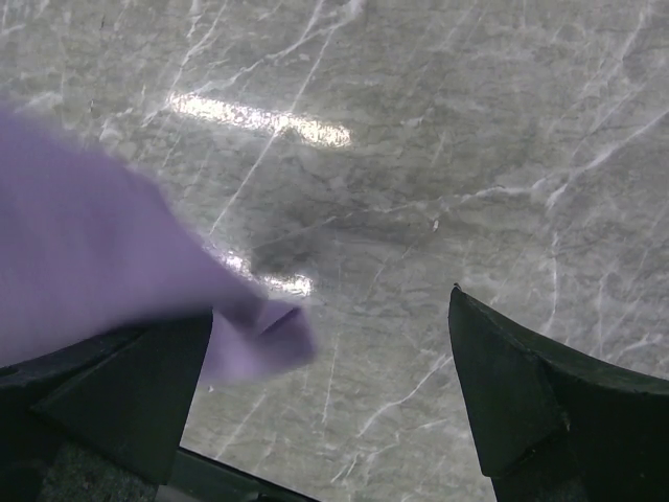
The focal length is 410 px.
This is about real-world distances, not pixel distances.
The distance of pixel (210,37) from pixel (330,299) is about 25.0 centimetres.
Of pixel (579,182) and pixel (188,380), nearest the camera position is pixel (188,380).
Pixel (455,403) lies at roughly 34.8 centimetres from the camera.
